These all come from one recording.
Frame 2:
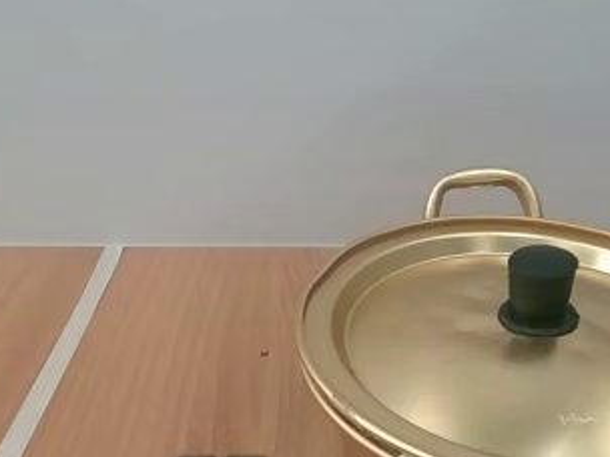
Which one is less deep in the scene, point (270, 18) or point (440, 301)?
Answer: Point (440, 301)
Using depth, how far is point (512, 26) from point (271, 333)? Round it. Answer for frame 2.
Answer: 8 inches
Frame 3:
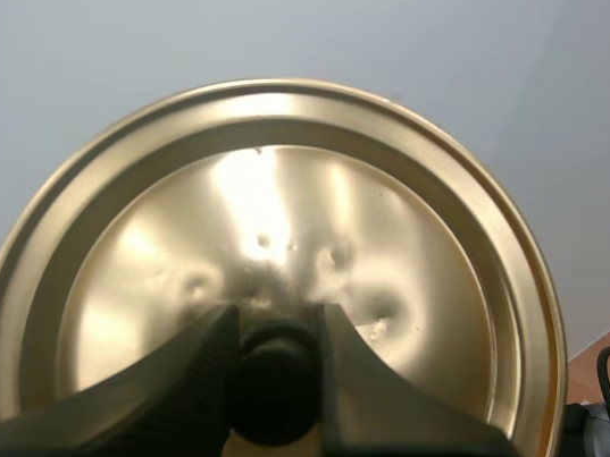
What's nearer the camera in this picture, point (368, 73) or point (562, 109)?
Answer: Point (368, 73)
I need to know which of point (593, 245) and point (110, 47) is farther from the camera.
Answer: Point (593, 245)
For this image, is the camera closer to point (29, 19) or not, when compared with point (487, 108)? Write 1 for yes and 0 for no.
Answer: 1
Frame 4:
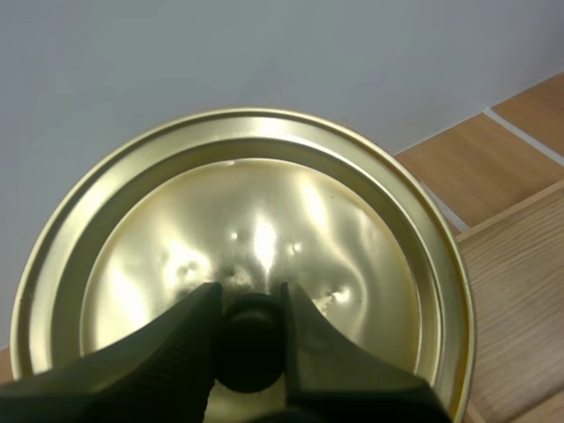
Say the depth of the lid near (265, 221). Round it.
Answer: 6 inches
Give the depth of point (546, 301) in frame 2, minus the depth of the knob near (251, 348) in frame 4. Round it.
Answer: 6 inches
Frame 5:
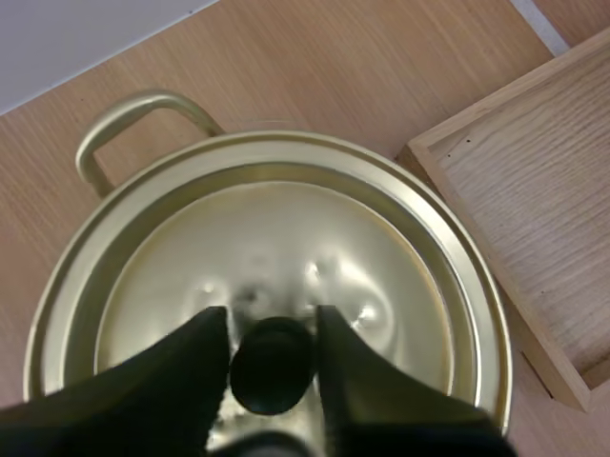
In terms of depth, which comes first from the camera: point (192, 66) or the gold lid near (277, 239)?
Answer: The gold lid near (277, 239)
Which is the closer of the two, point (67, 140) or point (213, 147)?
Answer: Point (213, 147)
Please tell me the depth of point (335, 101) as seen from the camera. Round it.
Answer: 9 inches
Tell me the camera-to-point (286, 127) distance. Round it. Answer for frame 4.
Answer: 6 inches
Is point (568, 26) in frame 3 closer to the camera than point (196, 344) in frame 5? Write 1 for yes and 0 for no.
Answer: 0
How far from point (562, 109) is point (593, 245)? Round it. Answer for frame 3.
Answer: 8 inches
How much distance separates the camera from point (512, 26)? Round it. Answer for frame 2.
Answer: 17 inches
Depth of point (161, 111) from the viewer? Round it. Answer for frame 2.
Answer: 18 inches
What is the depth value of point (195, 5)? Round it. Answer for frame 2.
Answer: 17 inches
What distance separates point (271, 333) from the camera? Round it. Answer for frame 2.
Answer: 16 inches
